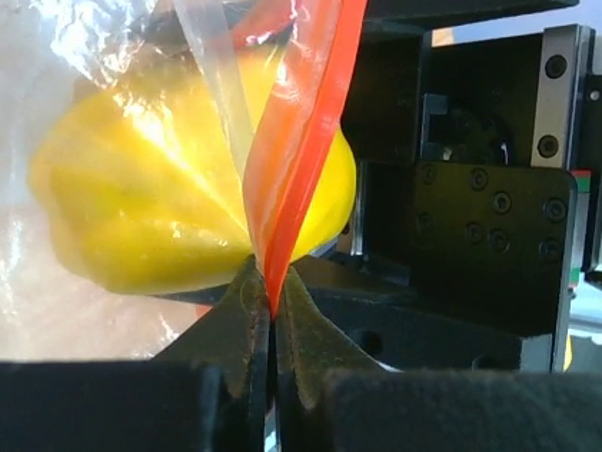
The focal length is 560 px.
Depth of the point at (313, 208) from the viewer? 6.0in
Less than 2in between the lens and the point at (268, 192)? no
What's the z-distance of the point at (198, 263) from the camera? 5.6in
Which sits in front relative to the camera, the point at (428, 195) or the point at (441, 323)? the point at (441, 323)
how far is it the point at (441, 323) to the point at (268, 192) 2.2in
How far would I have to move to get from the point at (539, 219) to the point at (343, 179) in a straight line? 2.1in
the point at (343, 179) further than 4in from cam yes
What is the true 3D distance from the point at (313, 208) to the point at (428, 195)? 1.5in
